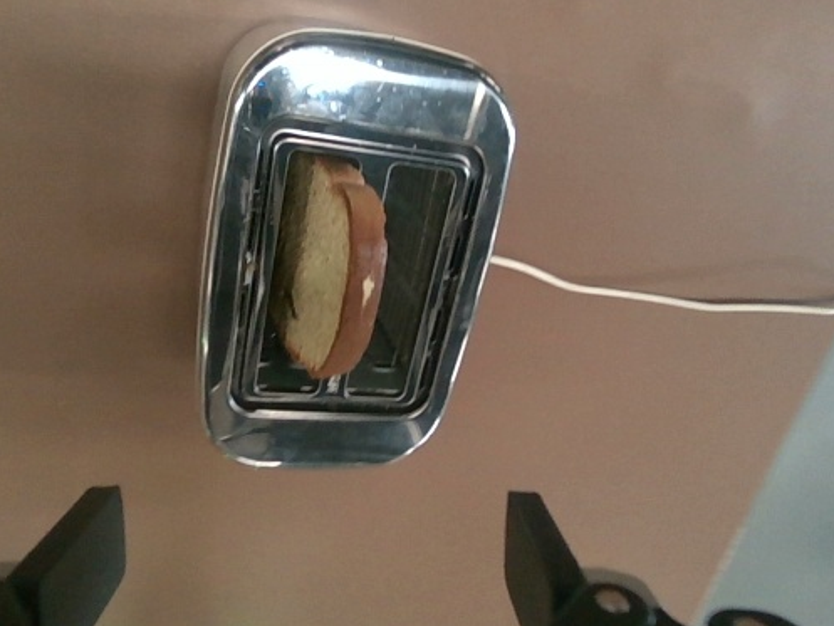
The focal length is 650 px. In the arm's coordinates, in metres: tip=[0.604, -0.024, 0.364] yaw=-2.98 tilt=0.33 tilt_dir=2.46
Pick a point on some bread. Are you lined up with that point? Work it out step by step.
Bread: at (333, 245)
Going straight down, the gripper lands at: (257, 259)
Offset right in the image ≈ 0.034 m
Offset up in the image ≈ 0.015 m
Image right, in the arm's axes = (cos(yaw), sin(yaw)) = (cos(-2.98), sin(-2.98)) = (-0.987, -0.161)
Image up, in the arm's axes = (-sin(yaw), cos(yaw)) = (0.161, -0.987)
Move = offset right · image right + offset up · image up = 0.034 · (-0.987, -0.161) + 0.015 · (0.161, -0.987) = (-0.031, -0.020) m
Goal = tip + move = (0.604, -0.024) + (-0.031, -0.020) = (0.573, -0.044) m
Distance to move = √((-0.031)² + (-0.020)²) = 0.037 m
Lined up (within 0.02 m)? 0.037 ≥ 0.02, so no
